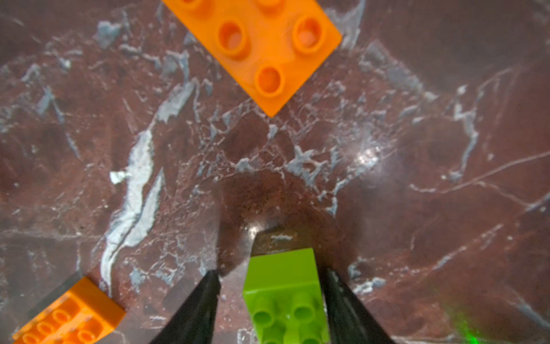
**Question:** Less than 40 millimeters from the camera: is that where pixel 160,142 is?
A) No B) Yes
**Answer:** A

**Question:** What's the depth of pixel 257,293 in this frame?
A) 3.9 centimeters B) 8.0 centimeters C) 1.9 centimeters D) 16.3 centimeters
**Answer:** B

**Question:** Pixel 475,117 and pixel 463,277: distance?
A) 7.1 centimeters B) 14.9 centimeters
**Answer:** A

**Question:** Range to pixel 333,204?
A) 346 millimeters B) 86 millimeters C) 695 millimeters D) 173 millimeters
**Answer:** B

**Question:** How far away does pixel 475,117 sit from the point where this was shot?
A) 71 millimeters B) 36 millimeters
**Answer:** A

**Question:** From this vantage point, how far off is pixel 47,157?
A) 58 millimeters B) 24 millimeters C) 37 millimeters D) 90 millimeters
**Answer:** D

